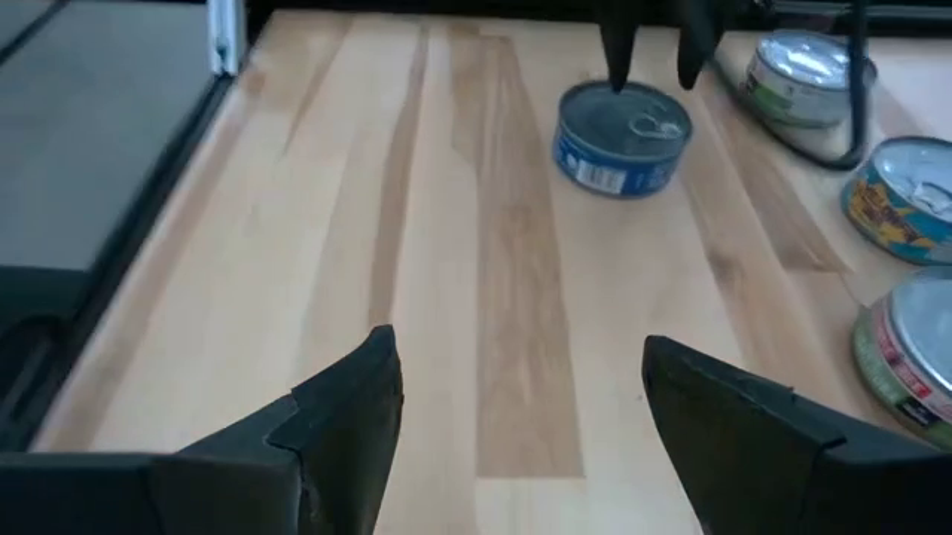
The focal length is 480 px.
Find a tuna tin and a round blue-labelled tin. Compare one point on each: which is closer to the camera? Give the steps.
Tuna tin: at (903, 327), depth ≈ 21.9 cm
Round blue-labelled tin: at (622, 133), depth ≈ 30.0 cm
Compare the depths: 21.9 < 30.0
Closer: tuna tin
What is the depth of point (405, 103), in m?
0.362
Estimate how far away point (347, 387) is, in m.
0.077
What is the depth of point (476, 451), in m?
0.206
